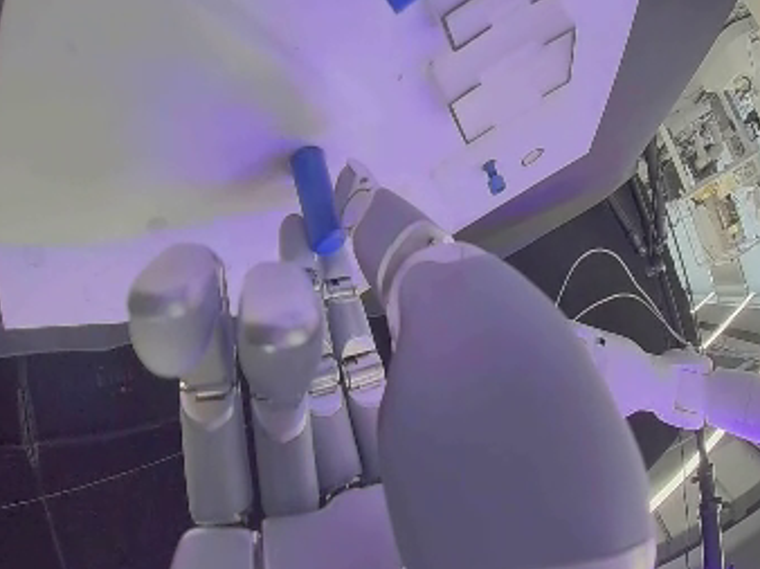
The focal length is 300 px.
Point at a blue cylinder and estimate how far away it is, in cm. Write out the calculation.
Position in the image: (327, 235)
Edges: (304, 146), (330, 253)
Apparent size = sqrt((330 - 304)^2 + (253 - 146)^2) = 110 px
Actual size ≈ 4.3 cm
Depth = focal length * actual size / apparent size = 300 * 4.3 / 110 = 11.7 cm
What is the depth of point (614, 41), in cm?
14.6
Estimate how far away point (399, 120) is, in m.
0.150
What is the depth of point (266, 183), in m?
0.139
